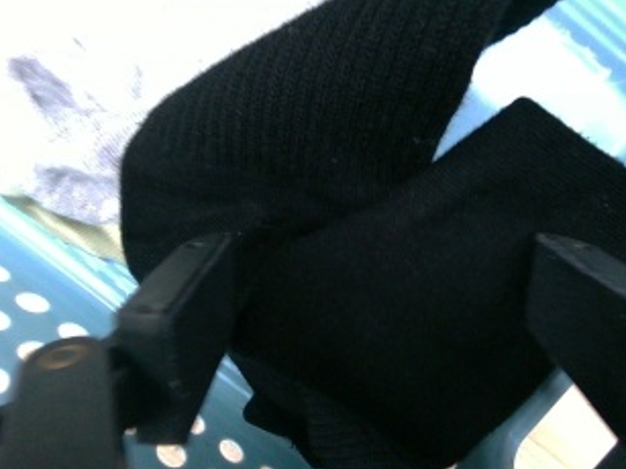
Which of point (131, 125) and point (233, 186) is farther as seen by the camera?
point (131, 125)

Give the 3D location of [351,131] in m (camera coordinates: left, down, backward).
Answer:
(-0.009, -0.023, -0.098)

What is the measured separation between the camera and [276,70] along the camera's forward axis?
3.59 inches

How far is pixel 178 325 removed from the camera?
0.07 meters

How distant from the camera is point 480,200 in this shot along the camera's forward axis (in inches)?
3.49

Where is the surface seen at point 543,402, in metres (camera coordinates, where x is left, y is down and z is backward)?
(-0.050, 0.036, -0.092)

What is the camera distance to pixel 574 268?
0.238 feet

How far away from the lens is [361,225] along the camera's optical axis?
0.10 meters

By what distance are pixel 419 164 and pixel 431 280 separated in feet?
0.08

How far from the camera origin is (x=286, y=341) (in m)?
0.10

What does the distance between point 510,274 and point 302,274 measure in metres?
0.04

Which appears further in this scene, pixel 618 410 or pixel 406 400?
pixel 406 400

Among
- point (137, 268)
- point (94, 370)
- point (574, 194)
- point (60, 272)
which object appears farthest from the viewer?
point (60, 272)

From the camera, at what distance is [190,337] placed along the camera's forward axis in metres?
0.07

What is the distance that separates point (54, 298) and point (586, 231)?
15.2cm

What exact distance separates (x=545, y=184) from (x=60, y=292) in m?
0.15

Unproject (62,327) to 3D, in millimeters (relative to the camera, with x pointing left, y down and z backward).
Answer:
(75, 28, -138)

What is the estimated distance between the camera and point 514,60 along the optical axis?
0.14 meters

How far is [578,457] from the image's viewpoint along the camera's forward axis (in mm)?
152

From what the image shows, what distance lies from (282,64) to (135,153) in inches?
1.56

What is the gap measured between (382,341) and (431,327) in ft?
0.05

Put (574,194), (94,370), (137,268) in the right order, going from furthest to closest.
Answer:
(137,268)
(574,194)
(94,370)

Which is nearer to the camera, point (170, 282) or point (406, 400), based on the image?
point (170, 282)
